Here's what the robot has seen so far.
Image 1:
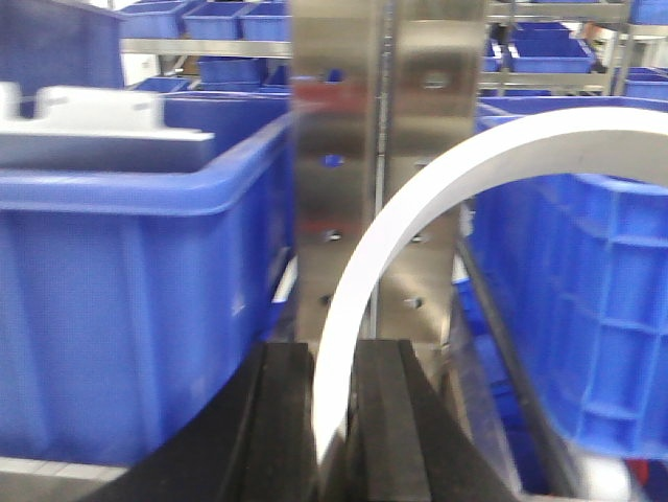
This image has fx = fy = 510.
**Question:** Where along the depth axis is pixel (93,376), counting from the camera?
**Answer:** approx. 283 mm

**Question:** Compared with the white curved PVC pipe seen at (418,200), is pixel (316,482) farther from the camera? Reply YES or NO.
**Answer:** NO

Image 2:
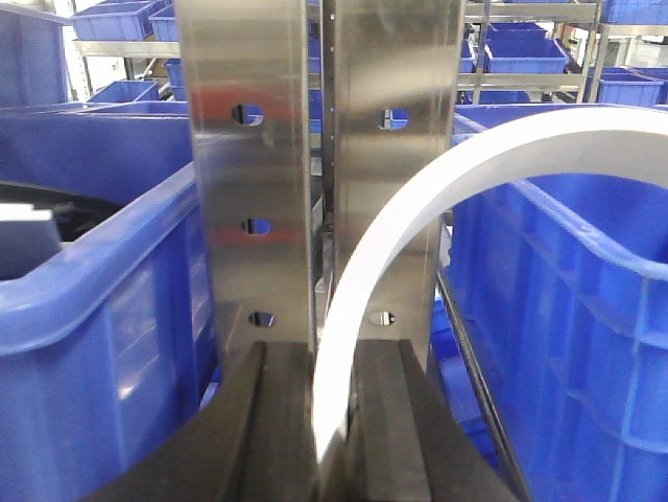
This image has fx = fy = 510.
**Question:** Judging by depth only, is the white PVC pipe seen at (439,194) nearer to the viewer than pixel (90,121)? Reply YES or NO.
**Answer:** YES

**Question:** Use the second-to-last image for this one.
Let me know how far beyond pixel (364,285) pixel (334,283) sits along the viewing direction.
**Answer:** approx. 224 mm

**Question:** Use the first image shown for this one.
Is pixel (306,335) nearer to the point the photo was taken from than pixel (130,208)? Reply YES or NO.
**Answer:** NO

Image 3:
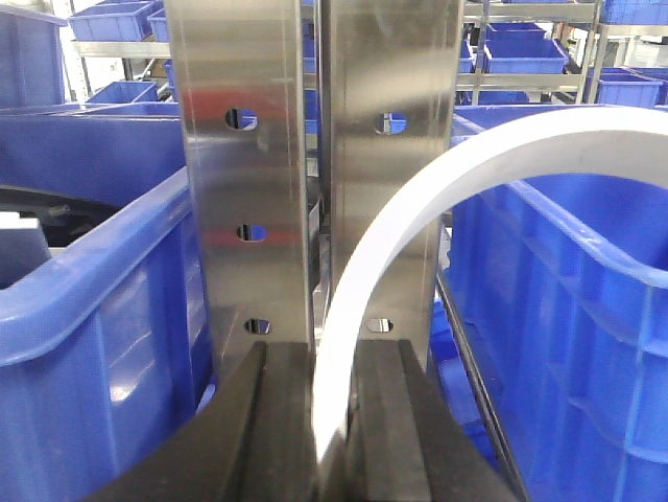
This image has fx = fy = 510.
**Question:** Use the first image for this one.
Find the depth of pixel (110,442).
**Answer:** approx. 300 mm

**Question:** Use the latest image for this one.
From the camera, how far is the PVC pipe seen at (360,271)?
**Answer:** approx. 109 mm

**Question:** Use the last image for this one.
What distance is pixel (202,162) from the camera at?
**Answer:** approx. 199 mm

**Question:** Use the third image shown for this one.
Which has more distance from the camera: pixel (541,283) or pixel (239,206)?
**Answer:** pixel (541,283)

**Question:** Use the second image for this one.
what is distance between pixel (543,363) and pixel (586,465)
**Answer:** approx. 61 mm

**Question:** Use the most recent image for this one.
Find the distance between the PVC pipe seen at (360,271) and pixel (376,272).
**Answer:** approx. 3 mm

